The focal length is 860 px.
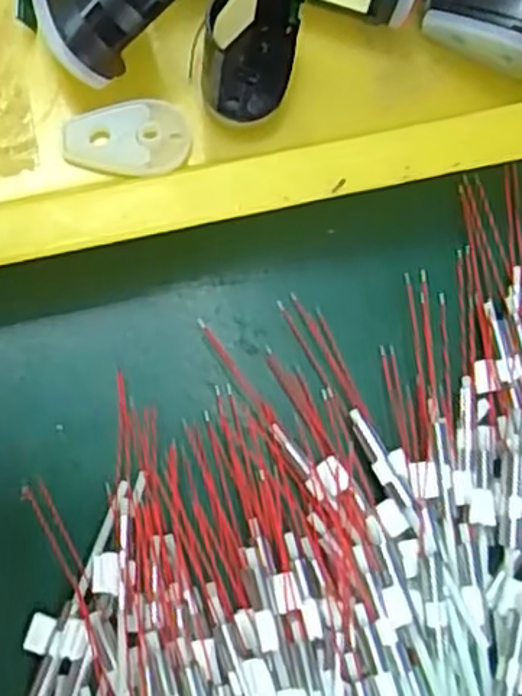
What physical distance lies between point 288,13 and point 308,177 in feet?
0.177

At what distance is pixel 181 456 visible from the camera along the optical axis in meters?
0.226

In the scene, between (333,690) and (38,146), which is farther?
(38,146)

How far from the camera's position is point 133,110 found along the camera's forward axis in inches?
9.16

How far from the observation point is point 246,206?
207mm

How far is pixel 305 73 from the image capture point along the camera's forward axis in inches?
9.44

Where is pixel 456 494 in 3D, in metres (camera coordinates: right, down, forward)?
(0.048, 0.035, 0.221)

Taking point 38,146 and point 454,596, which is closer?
point 454,596

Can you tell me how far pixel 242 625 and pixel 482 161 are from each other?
127mm

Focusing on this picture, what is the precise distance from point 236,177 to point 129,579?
101mm

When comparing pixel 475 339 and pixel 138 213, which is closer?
pixel 138 213

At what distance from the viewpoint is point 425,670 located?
210mm

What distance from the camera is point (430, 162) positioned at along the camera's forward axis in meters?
0.212

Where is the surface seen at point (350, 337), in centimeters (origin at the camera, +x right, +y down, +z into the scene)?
(2.4, -0.3, 23.6)

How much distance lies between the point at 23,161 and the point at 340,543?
131mm

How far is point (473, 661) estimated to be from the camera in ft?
0.705

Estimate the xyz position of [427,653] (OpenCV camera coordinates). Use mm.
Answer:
(38, 69, 210)

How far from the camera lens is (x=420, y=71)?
247 mm

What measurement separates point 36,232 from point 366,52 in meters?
0.111

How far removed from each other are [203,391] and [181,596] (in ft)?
0.166

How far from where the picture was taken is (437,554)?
0.213 m
